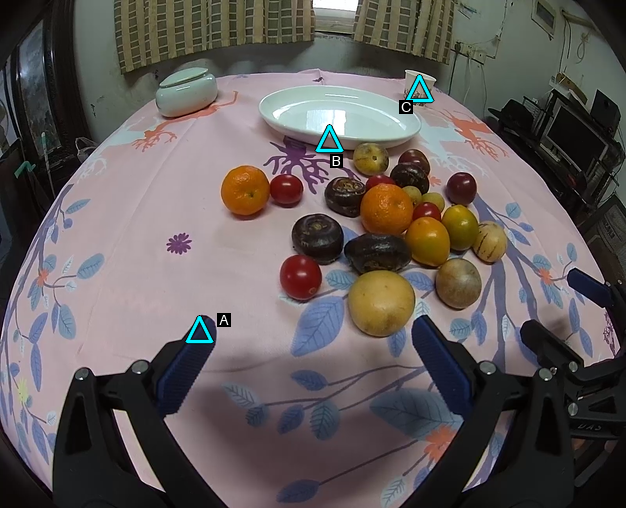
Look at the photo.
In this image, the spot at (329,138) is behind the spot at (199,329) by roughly 0.166 m.
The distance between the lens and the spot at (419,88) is 0.397 m.
